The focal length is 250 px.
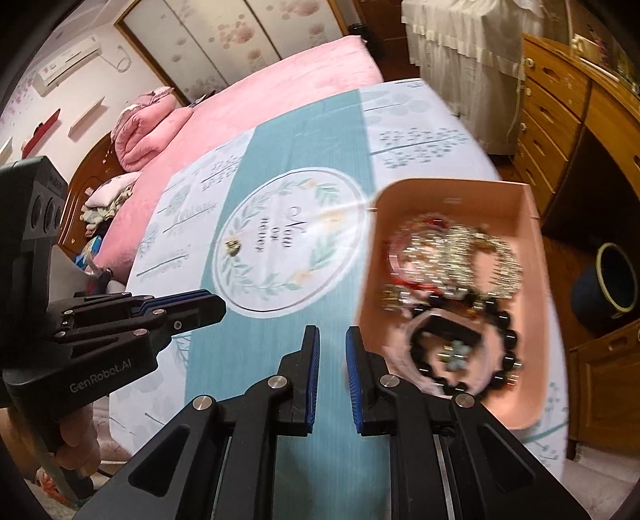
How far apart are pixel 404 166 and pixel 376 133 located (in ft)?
0.288

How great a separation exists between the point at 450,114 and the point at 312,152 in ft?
0.706

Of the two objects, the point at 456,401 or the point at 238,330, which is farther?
the point at 238,330

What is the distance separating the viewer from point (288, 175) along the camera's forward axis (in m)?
0.317

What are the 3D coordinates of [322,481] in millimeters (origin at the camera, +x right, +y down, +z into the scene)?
(-6, 167, 147)

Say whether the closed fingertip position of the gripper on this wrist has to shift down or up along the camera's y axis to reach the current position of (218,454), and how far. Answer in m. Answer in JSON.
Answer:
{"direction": "down", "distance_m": 0.018}

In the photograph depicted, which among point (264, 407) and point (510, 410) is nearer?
point (264, 407)

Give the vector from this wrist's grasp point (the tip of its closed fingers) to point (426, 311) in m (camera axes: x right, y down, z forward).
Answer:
(0.068, -0.011, 0.037)

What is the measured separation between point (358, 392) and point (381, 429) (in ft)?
0.051

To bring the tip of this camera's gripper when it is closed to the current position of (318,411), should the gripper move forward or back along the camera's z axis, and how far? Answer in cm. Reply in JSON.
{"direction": "forward", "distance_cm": 4.7}

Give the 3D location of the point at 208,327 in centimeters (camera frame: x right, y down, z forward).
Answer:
(-14.1, 6.0, 25.4)

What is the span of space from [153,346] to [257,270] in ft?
0.585

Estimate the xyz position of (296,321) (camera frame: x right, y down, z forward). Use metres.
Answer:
(-0.031, 0.041, 0.219)

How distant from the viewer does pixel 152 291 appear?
1.098 feet

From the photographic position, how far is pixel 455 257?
16.7 centimetres

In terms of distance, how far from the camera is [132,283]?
1.262 ft

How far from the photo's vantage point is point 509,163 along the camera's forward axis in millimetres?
888

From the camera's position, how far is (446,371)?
15.5 cm

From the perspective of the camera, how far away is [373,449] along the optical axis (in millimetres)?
149

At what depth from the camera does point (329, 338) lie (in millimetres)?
201

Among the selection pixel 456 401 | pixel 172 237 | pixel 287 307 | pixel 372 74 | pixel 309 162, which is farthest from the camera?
pixel 372 74

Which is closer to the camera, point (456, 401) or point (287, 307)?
point (456, 401)

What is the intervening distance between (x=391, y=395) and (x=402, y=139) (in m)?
0.304

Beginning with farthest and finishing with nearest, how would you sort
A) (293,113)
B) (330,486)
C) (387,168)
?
(293,113), (387,168), (330,486)

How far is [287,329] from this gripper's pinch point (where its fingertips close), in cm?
9.8

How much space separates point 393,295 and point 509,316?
9.4cm

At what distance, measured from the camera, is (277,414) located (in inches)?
2.66
